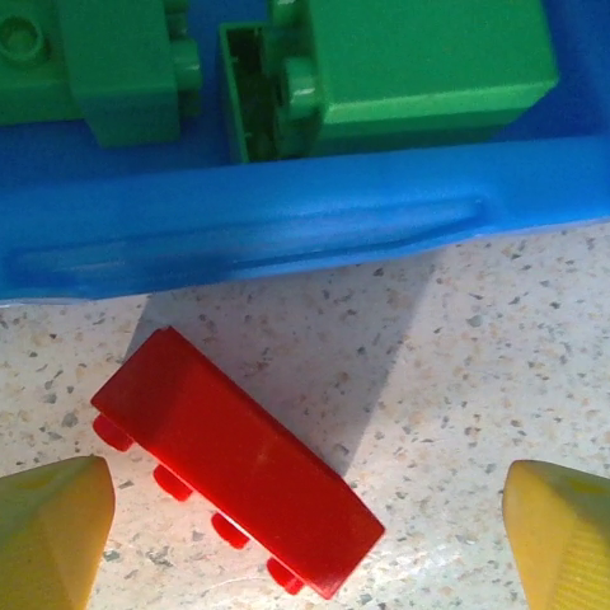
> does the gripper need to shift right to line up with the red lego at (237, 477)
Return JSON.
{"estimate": false}
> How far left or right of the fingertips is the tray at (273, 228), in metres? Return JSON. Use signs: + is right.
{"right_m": -0.005}
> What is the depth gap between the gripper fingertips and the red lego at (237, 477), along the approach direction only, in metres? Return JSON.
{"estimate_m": 0.011}
